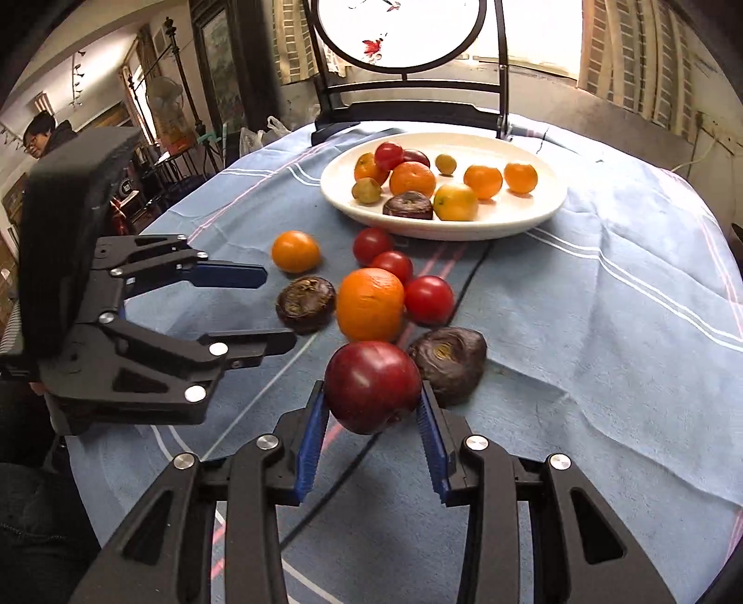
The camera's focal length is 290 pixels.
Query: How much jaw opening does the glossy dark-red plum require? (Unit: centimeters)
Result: 3.8
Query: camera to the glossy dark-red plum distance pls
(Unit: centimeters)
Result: 10.0
